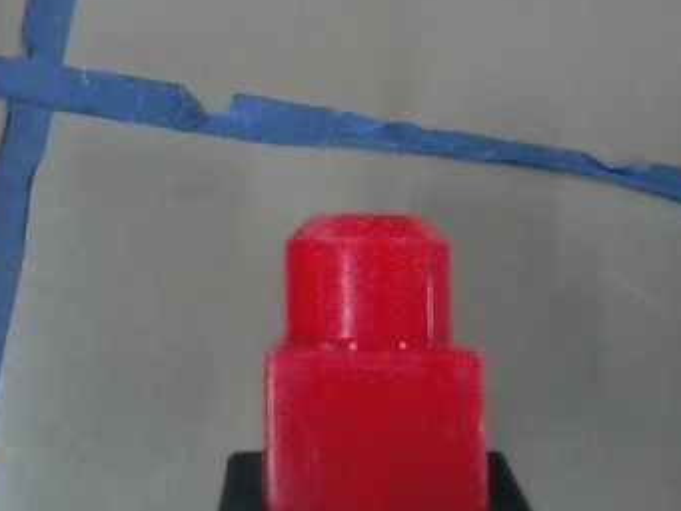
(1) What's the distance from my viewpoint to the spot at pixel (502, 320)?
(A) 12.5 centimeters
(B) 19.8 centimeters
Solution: B
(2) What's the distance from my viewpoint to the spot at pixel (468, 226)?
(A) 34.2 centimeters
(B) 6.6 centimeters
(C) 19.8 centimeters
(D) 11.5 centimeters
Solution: C
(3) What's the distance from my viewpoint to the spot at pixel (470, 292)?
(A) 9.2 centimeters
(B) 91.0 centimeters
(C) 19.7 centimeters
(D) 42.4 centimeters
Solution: C
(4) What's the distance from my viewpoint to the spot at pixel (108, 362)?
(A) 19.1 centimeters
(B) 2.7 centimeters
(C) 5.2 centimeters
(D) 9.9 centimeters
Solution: A
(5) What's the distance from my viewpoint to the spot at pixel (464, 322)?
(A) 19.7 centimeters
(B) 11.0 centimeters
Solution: A
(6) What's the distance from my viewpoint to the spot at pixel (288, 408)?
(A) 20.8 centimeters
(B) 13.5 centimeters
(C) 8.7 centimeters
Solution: B
